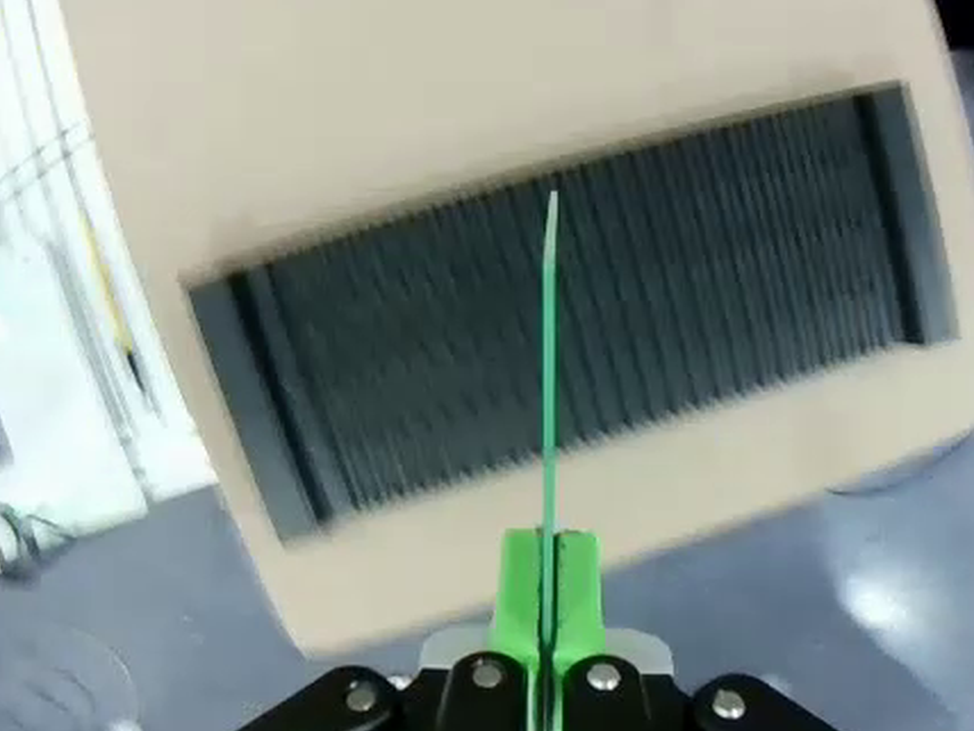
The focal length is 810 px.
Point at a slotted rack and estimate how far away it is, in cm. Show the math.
Pixel: (761, 294)
Opposite edges: (539, 174), (619, 433)
Size in pixels = √((619 − 539)² + (433 − 174)²) = 271 px
True size ≈ 17.4 cm
Distance from the camera = focal length × true size ÷ size in pixels = 810 × 17.4 ÷ 271 = 52.0 cm
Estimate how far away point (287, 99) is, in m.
0.491
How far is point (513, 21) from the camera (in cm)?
49.3
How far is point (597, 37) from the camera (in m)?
0.500
